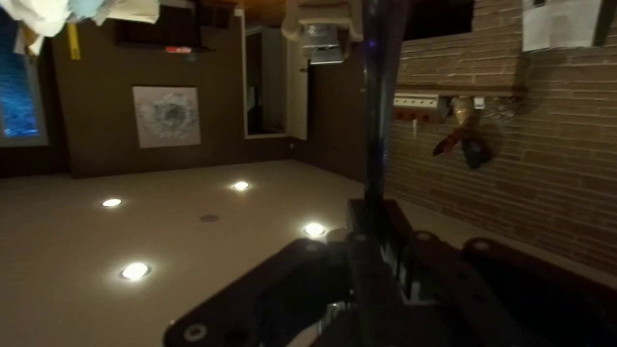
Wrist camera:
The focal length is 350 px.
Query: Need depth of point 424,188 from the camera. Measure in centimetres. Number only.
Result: 379.7
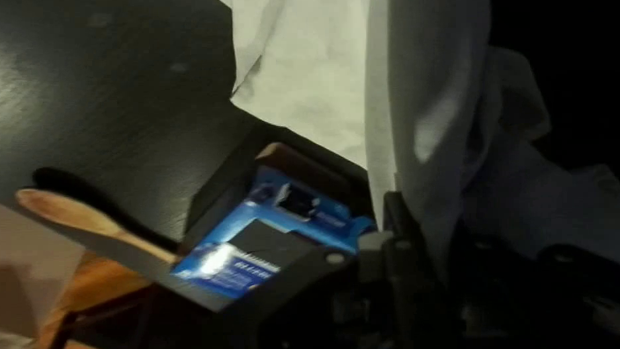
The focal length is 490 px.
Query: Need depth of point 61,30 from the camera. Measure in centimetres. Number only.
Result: 28.1
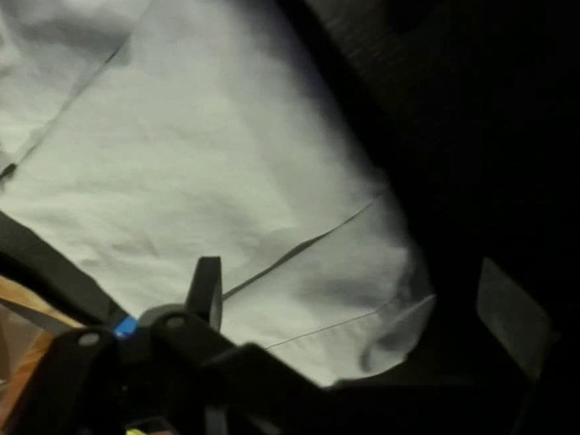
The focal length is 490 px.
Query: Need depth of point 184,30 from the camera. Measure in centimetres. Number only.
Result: 22.2
